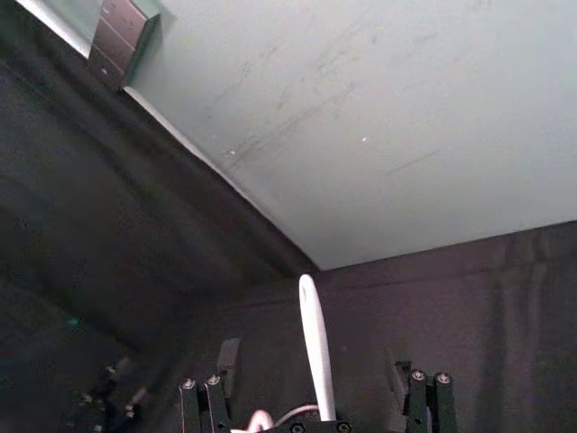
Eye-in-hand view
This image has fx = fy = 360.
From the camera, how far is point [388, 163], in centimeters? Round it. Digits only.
73

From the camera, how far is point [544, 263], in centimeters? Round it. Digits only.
29

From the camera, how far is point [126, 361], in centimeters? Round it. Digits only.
51

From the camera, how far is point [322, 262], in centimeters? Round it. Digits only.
109

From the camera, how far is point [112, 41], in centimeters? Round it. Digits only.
75

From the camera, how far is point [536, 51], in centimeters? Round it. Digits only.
49

